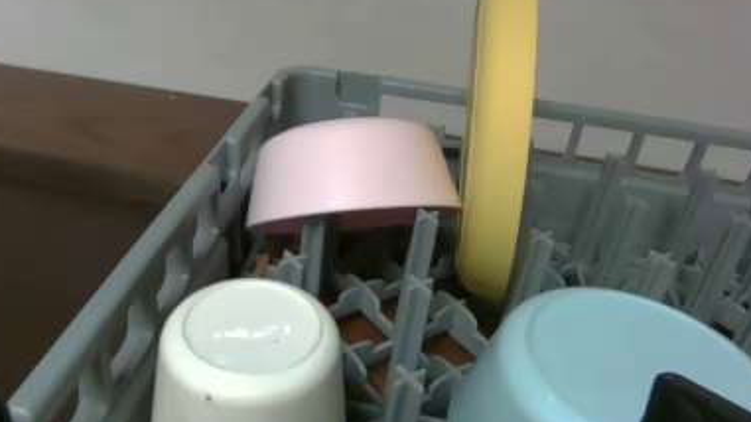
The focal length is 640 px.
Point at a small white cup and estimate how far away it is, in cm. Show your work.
Pixel: (247, 393)
Endpoints: (152, 418), (343, 418)
Span in the image = 343 - 152 = 191 px
True span ≈ 6.0 cm
Depth = focal length × true span / span in the image = 640 × 6.0 / 191 = 20.1 cm
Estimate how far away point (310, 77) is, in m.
0.442
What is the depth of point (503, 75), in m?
0.281
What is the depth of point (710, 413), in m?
0.079
